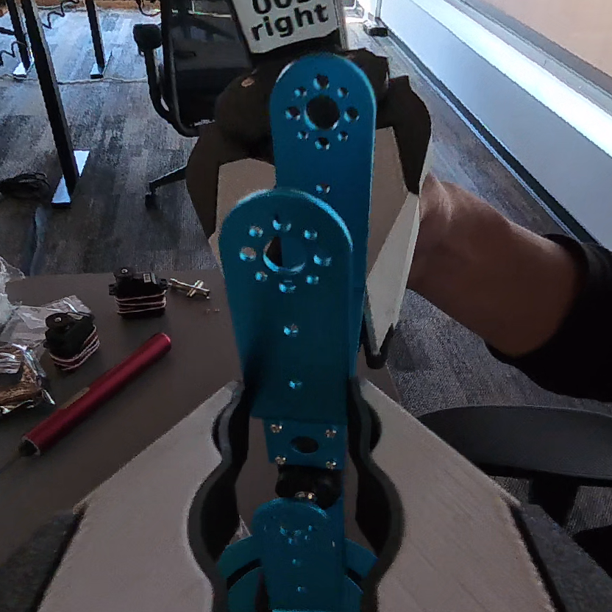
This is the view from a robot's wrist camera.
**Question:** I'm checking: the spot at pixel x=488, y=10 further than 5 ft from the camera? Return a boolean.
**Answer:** True

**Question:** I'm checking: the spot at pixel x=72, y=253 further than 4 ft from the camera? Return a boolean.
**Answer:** True

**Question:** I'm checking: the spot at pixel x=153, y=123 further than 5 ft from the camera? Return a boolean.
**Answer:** True

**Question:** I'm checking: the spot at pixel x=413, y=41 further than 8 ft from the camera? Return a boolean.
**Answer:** True

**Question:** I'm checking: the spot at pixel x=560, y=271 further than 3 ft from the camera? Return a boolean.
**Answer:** False

